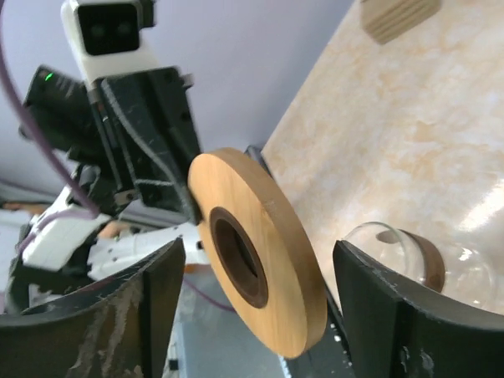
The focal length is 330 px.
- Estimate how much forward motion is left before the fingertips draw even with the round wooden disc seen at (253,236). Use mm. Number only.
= 6
